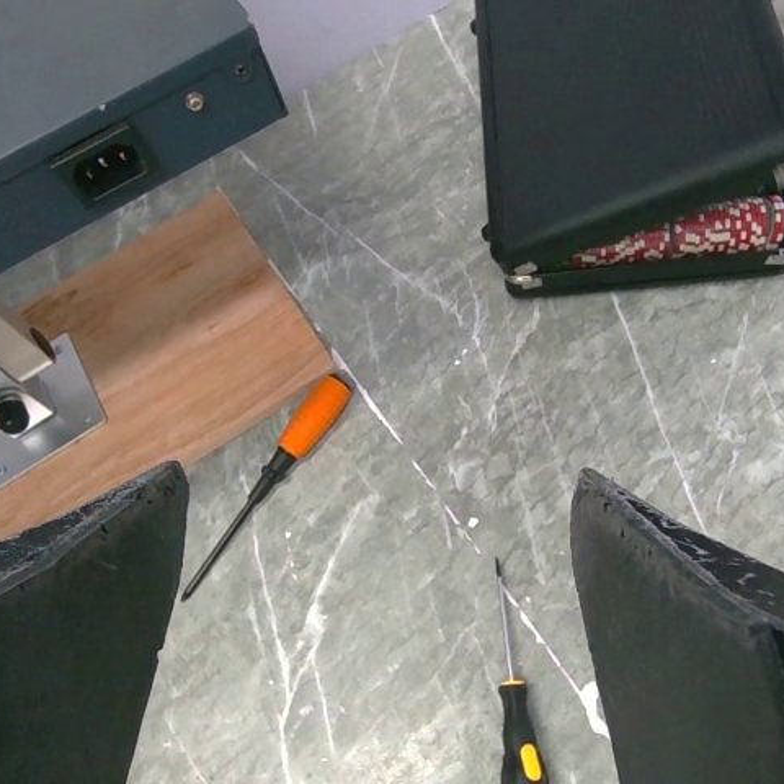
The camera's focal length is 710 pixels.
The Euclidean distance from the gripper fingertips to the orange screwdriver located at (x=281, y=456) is 36 cm.
